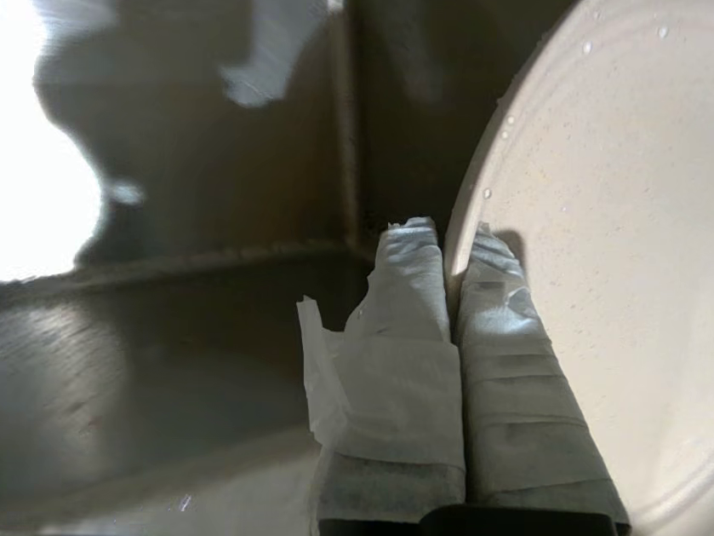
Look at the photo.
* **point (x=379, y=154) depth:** 35.8 centimeters.
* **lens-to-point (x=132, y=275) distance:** 33.1 centimeters.
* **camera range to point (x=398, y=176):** 34.6 centimeters.
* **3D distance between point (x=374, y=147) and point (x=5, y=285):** 22.7 centimeters.
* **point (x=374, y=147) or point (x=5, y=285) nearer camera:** Point (x=5, y=285).
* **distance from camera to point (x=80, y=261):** 32.6 centimeters.
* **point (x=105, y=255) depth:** 33.0 centimeters.
